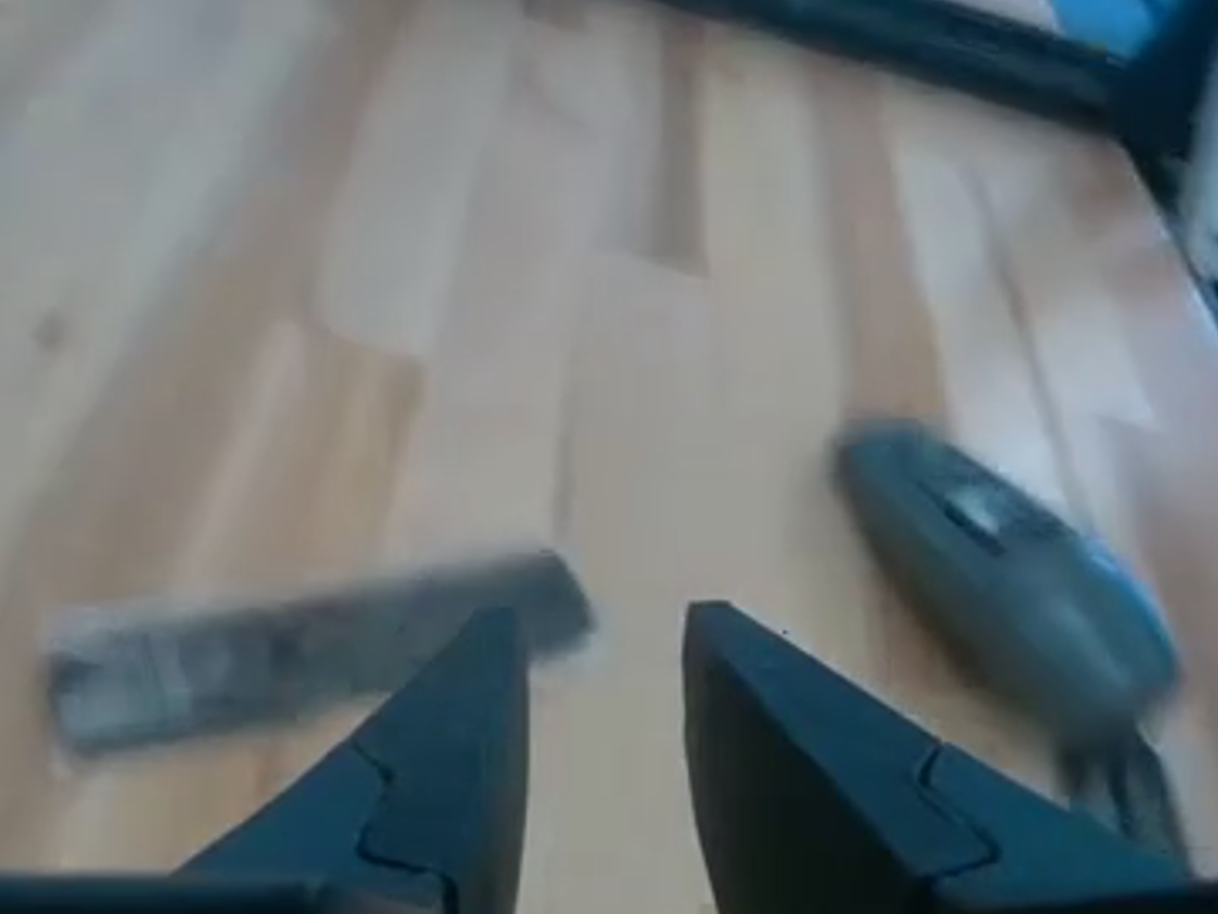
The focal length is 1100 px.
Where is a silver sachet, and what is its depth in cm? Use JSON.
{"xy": [312, 645], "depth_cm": 25.5}
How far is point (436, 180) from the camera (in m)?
0.393
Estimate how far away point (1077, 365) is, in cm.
41.3
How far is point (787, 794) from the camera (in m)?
0.075
